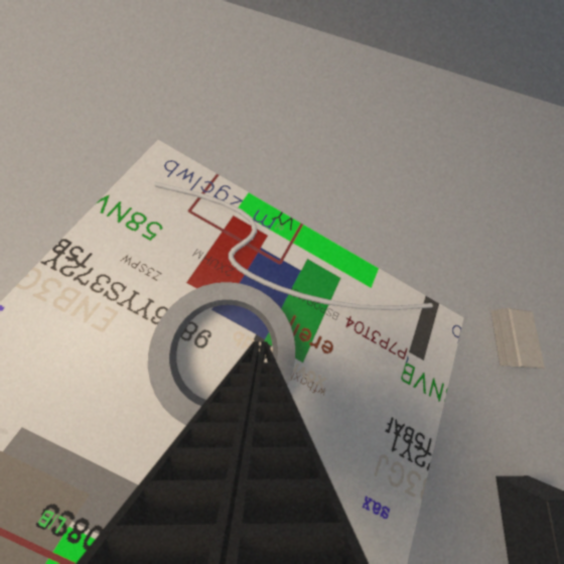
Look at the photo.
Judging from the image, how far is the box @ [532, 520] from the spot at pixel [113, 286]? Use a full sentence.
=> From the box @ [532, 520] to the spot at pixel [113, 286] it is 37.7 cm.
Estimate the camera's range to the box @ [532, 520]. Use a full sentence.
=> The box @ [532, 520] appears at a camera distance of 18.8 cm.
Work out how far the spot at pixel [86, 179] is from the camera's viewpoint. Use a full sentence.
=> The camera depth at the spot at pixel [86, 179] is 21.1 cm.
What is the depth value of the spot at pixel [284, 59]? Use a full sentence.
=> Along the camera's viewing axis, the spot at pixel [284, 59] is 30.1 cm out.
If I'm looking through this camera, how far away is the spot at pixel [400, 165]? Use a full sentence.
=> From where the picture was taken, the spot at pixel [400, 165] is about 29.4 cm away.
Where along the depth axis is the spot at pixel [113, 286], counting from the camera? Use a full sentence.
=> Relative to the camera, the spot at pixel [113, 286] sits at a depth of 19.1 cm.
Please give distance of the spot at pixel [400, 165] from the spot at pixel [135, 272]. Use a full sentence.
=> The spot at pixel [400, 165] and the spot at pixel [135, 272] are 31.3 cm apart.
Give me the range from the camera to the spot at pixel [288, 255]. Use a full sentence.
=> The spot at pixel [288, 255] lies at roughly 22.9 cm from the camera.
